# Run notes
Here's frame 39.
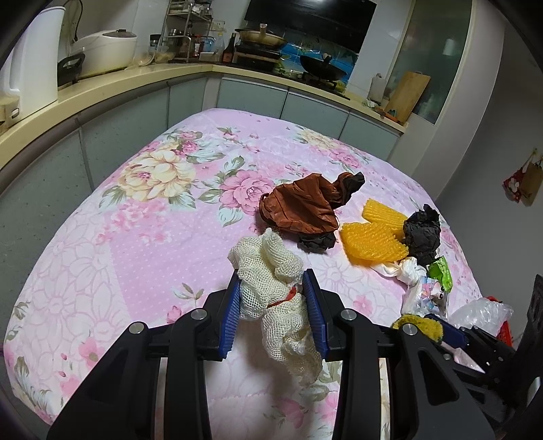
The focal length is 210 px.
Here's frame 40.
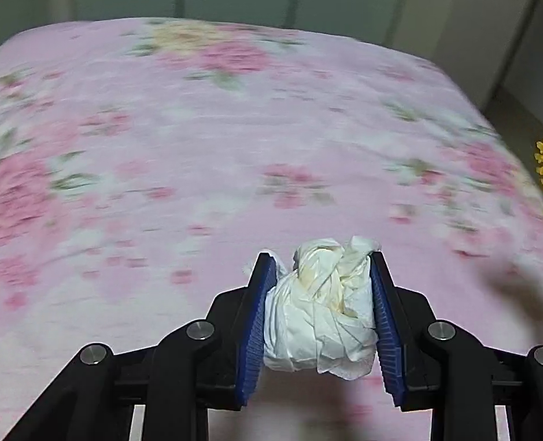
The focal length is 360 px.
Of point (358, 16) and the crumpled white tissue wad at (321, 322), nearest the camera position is the crumpled white tissue wad at (321, 322).
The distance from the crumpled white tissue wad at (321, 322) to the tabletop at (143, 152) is 20.5cm.
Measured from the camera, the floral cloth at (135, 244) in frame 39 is 15.9cm away.
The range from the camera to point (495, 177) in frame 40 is 28.6cm.
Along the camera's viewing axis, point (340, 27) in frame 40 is 106.3cm out.
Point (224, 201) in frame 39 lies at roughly 22.9cm from the camera.
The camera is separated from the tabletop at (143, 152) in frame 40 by 25.4cm.
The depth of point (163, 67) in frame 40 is 33.3cm.
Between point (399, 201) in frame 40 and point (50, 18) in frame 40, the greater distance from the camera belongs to point (50, 18) in frame 40.
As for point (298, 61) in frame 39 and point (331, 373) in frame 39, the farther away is point (298, 61) in frame 39.
